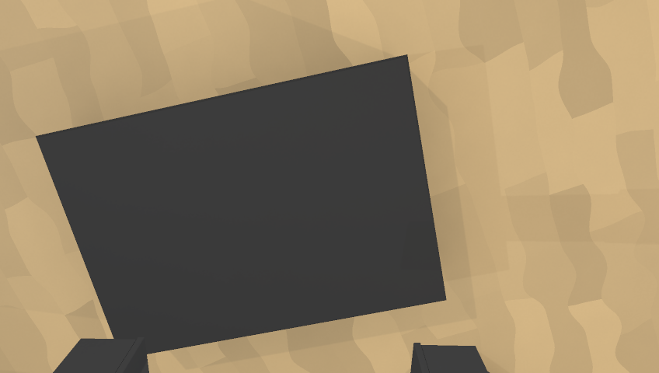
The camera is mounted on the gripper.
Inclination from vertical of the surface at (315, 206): 90 deg
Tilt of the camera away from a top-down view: 15 deg
